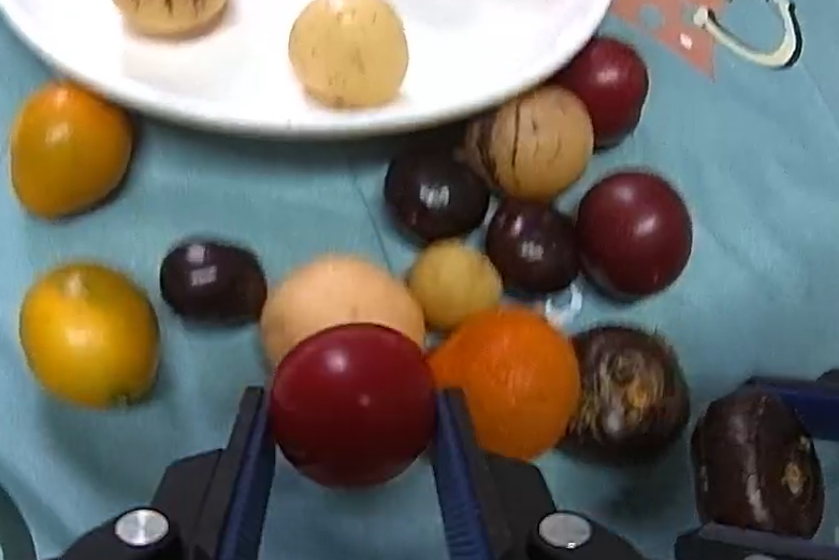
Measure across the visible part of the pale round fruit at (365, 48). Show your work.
Actual size ≈ 3.6 cm
Edge pixels: (289, 48), (407, 48)
Size in the image = 407 - 289 = 118 px
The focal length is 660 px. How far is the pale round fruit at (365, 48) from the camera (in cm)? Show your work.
Depth = focal length * actual size / size in the image = 660 * 3.6 / 118 = 20.1 cm
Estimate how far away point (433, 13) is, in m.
0.239
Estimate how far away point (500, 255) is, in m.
0.192
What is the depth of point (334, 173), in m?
0.215
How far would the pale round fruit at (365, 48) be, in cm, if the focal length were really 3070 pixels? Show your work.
Depth = focal length * actual size / size in the image = 3070 * 3.6 / 118 = 93.7 cm
